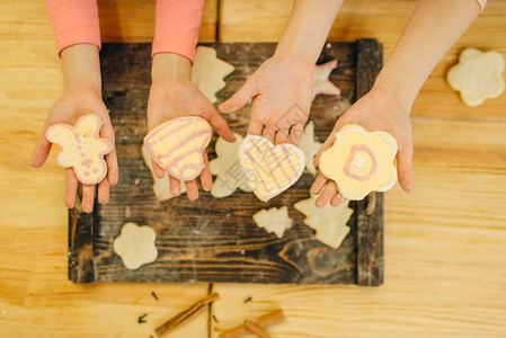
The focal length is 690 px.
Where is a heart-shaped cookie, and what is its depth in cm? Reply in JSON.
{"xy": [269, 166], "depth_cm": 80.6}
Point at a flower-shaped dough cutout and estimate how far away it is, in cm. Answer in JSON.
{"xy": [361, 161], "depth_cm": 79.3}
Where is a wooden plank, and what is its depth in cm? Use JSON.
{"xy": [210, 218], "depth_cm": 88.8}
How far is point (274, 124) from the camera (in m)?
0.818
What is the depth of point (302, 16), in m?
0.826
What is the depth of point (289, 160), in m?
0.808
